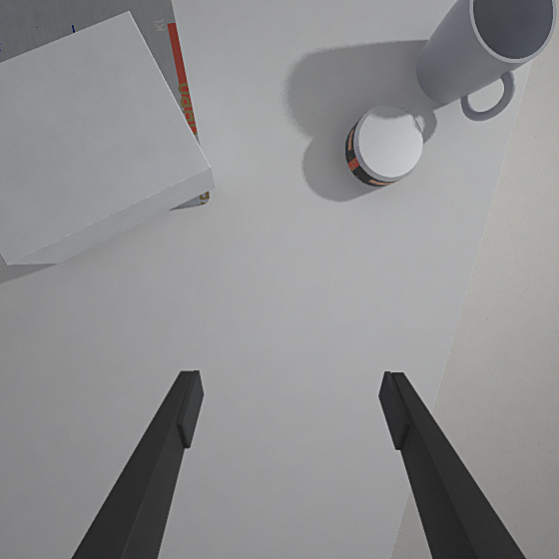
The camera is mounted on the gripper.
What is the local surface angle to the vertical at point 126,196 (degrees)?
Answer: 90
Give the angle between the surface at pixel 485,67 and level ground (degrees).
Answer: 88
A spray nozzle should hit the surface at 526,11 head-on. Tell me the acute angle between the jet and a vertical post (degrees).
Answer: 88
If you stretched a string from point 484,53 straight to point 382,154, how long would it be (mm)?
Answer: 121
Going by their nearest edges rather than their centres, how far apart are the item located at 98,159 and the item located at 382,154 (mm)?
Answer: 160
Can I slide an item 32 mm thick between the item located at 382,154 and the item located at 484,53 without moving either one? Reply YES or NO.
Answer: YES.
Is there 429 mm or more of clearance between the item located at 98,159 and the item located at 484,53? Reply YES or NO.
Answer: NO.
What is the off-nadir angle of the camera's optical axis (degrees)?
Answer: 10
